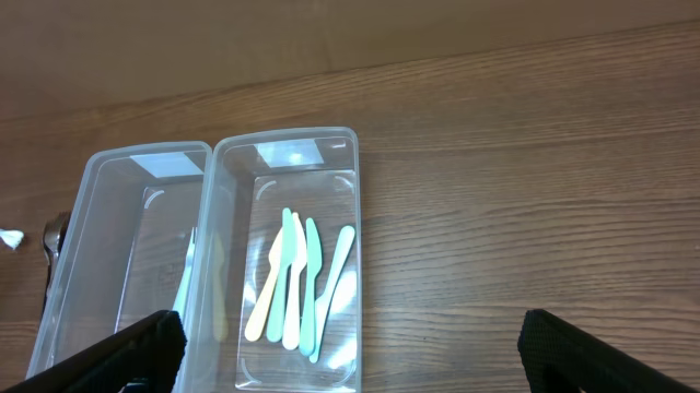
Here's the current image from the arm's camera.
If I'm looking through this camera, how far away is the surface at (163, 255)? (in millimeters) about 522 millimeters
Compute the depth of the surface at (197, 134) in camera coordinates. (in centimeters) about 59.3 centimeters
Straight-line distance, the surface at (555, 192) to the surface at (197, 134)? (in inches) about 21.5 inches
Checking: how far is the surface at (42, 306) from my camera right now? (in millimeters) about 527 millimeters
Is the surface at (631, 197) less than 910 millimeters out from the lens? yes
